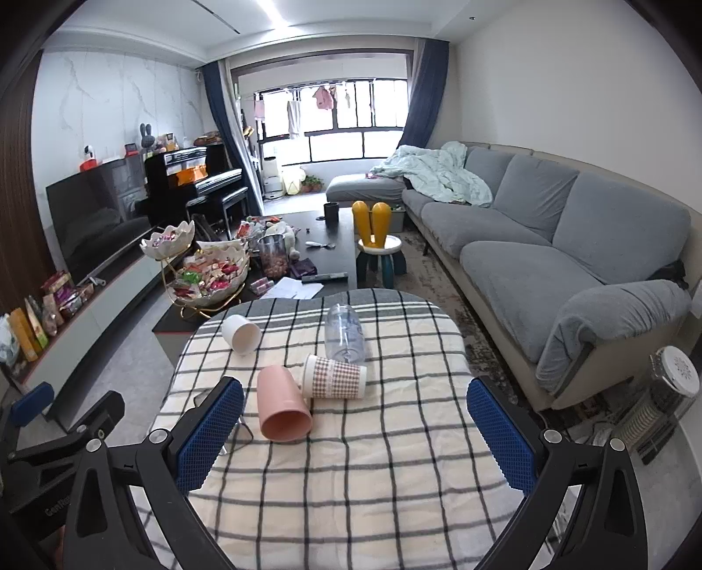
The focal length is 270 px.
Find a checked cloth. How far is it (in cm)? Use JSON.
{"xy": [393, 479], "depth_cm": 29.3}
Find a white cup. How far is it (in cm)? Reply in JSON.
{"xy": [242, 335], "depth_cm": 47.9}
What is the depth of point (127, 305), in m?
1.323
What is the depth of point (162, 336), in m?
0.719
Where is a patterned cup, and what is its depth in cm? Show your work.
Location: (325, 379)
Edges: (303, 375), (365, 383)
Apparent span = √((365 - 303)² + (383 - 375)²) = 63 px
True span ≈ 9.2 cm
Distance = focal length · true span / apparent span = 270 · 9.2 / 63 = 39.4 cm
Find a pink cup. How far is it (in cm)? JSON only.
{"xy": [293, 418], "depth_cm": 35.7}
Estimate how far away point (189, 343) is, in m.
0.530
